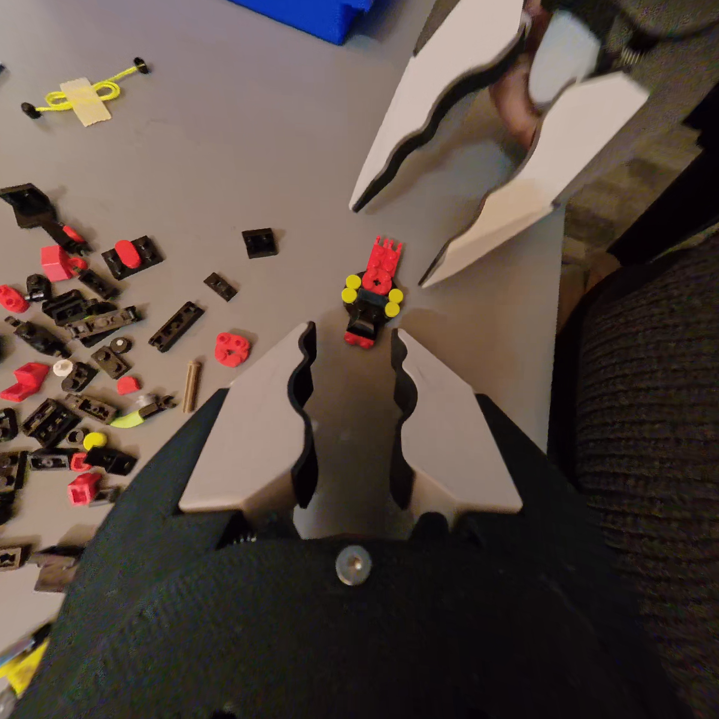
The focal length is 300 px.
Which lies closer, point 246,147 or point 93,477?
point 93,477

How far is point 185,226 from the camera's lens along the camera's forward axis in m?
0.170

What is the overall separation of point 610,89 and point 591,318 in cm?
11.1

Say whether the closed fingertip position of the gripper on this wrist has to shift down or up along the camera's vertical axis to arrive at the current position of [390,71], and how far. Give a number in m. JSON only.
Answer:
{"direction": "up", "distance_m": 0.196}

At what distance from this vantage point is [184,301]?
16.0 cm

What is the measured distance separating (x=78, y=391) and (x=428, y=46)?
21.5cm

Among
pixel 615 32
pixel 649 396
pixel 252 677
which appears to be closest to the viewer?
pixel 252 677

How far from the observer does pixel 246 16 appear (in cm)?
21.4

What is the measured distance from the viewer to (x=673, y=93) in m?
0.103

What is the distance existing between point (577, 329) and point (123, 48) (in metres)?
0.340

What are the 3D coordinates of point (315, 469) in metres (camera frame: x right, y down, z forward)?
(-0.013, 0.032, 0.088)

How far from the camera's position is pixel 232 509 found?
0.204 ft

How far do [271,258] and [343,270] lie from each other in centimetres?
4.2

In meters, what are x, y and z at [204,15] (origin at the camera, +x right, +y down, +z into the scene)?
(-0.107, -0.238, 0.208)

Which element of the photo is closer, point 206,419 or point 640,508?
point 206,419

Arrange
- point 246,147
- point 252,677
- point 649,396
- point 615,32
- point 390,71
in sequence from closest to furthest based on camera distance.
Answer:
point 252,677, point 615,32, point 649,396, point 246,147, point 390,71

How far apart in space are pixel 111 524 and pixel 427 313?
0.160 meters

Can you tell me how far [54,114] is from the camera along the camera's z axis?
0.575ft

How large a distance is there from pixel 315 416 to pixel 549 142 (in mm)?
155

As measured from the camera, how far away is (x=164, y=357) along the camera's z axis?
0.151 m

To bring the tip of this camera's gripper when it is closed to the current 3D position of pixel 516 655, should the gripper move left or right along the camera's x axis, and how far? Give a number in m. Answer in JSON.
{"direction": "right", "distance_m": 0.021}

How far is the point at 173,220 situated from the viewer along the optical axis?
6.69 inches

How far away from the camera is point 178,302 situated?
6.26 inches

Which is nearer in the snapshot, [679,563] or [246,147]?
[679,563]

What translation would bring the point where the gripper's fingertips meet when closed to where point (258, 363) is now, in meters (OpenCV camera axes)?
(-0.036, 0.016, -0.047)

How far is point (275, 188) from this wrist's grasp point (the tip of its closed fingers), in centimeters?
10.8

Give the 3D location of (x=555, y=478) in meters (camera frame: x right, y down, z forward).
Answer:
(0.045, 0.027, 0.069)
